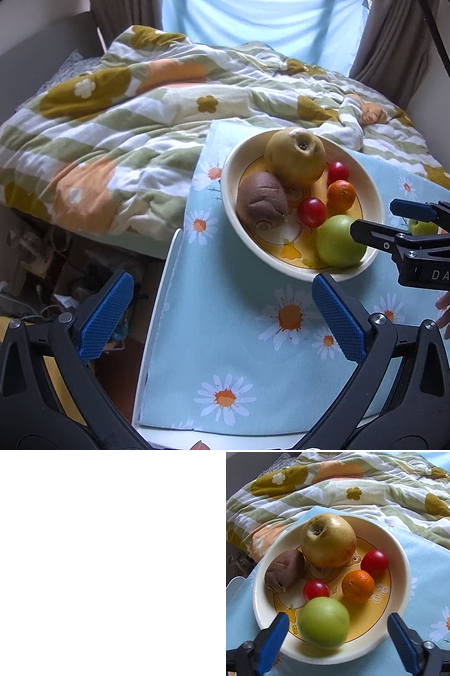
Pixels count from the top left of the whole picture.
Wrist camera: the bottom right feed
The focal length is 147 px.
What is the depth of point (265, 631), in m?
0.079
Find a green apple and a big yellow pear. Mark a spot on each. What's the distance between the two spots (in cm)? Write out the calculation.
Green apple: pixel (324, 623), depth ~ 11.5 cm
Big yellow pear: pixel (328, 540), depth ~ 15.4 cm
Difference across the image ~ 7.7 cm
Depth difference = 15.4 - 11.5 = 3.9 cm
Distance = sqrt(difference across the image**2 + depth difference**2) = sqrt(7.7**2 + 3.9**2) = 8.6 cm
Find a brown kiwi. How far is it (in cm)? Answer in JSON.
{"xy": [285, 570], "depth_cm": 17.4}
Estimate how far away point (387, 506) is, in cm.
49.6
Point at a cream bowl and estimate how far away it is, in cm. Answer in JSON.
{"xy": [404, 566], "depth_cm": 14.9}
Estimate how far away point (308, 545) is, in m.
0.164
